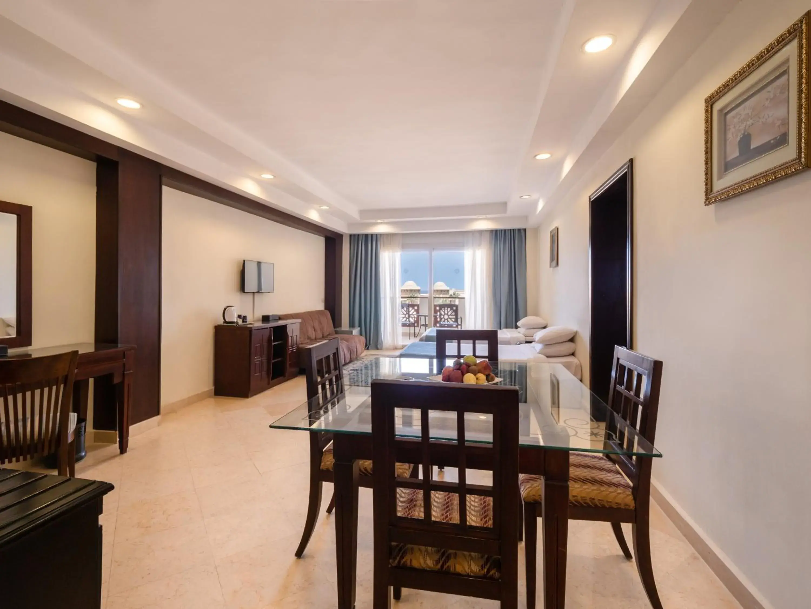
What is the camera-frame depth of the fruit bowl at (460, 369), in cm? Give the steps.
Edges: (432, 377), (496, 377)
Real span across the line of sight ≈ 29.4 cm
Span in the image = 496 − 432 = 64 px
Focal length ≈ 380 px
Distance = focal length × real span ÷ span in the image = 380 × 29.4 ÷ 64 = 174.6 cm
